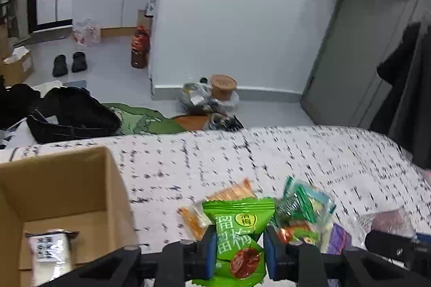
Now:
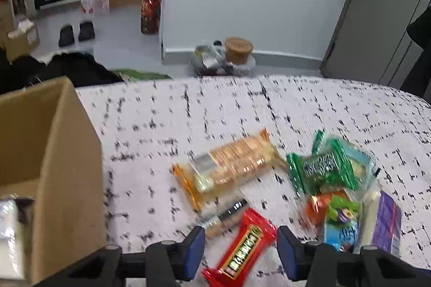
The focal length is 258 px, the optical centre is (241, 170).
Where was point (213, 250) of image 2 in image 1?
hidden
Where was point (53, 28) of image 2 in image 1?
[45, 55]
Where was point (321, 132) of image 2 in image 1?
[291, 177]
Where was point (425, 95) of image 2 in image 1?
[390, 131]
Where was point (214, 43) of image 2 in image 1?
[201, 80]
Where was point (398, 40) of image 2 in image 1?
[372, 74]
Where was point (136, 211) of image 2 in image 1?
[154, 242]
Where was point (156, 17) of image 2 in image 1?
[146, 51]
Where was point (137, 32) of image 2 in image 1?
[127, 66]
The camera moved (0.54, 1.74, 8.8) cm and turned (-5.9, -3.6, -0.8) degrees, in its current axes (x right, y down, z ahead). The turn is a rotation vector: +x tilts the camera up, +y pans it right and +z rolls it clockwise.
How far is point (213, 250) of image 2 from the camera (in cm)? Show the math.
Same point in image 1: hidden, so can't triangulate
Depth ≈ 19.3 cm
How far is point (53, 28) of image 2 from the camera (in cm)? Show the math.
Same point in image 1: (45, 55)
Lens distortion: too large to triangulate
Depth ≈ 139.1 cm
